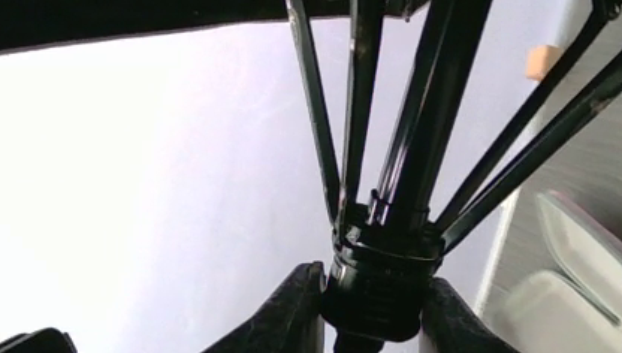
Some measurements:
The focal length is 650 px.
Compared with the surface at (163, 193), is the surface at (507, 325) closer to the camera? Reply YES or NO. YES
depth of the surface at (177, 237)
Report lengths in centimetres. 67.2 cm or so.
Which is closer to the camera if you compare the surface at (577, 5) and the surface at (441, 337)? The surface at (441, 337).
